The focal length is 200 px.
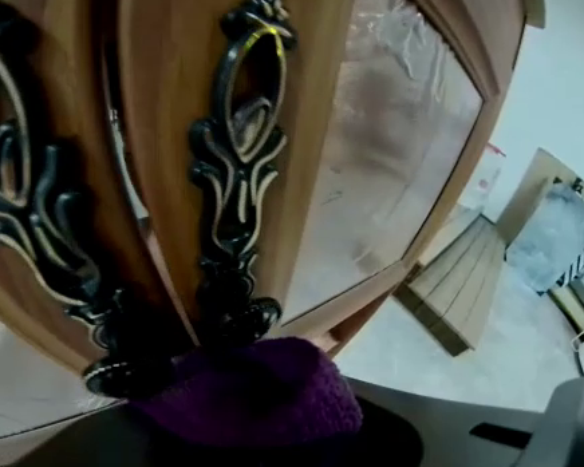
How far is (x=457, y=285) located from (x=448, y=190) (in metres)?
0.826

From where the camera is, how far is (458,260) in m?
0.893

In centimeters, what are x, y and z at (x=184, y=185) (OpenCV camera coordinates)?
(-3.7, -1.8, 6.5)

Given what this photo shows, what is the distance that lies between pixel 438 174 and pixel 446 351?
0.765 meters

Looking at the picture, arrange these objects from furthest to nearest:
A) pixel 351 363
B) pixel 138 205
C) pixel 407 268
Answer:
pixel 351 363 > pixel 407 268 > pixel 138 205

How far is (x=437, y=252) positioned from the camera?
73.0 centimetres

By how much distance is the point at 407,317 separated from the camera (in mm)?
675

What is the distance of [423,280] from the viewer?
720 millimetres

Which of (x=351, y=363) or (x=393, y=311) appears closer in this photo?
(x=351, y=363)

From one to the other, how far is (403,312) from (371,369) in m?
0.287

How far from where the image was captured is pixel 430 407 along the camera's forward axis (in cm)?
5.6

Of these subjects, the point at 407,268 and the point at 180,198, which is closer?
the point at 180,198

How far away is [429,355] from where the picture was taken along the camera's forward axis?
561 mm

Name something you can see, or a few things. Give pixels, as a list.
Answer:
- cloth (252, 408)
- cabinet doors (318, 103)

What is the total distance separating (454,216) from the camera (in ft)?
3.700

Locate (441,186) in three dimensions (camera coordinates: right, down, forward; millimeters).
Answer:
(139, -48, 171)

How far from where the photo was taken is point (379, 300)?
320 millimetres
